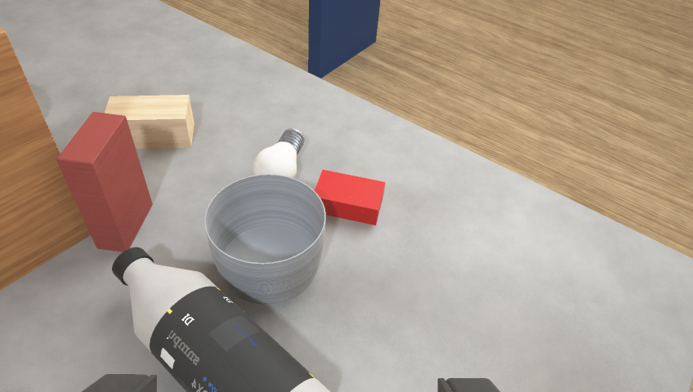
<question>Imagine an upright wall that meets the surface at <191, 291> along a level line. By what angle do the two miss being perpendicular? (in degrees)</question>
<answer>16 degrees</answer>
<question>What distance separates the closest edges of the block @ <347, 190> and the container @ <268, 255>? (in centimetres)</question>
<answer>2.7 cm</answer>
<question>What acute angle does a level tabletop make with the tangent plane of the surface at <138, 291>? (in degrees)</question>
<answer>45 degrees</answer>
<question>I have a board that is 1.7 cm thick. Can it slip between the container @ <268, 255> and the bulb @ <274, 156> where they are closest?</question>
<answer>yes</answer>
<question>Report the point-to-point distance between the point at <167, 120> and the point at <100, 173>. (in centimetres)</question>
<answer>15.8 cm</answer>
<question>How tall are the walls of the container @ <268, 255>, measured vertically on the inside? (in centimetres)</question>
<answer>6.4 cm</answer>
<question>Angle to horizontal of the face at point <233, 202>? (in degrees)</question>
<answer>88 degrees</answer>
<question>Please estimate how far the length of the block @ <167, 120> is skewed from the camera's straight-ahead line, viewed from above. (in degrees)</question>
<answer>79 degrees</answer>
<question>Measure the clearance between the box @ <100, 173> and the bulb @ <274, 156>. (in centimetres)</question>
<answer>10.4 cm</answer>
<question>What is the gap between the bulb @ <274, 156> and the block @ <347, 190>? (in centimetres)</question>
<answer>2.5 cm</answer>
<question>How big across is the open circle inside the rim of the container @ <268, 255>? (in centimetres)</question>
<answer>9.9 cm</answer>
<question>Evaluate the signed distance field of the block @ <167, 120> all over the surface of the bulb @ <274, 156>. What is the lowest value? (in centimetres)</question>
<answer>9.1 cm</answer>
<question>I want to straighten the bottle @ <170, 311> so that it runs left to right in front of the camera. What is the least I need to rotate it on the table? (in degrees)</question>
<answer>42 degrees</answer>
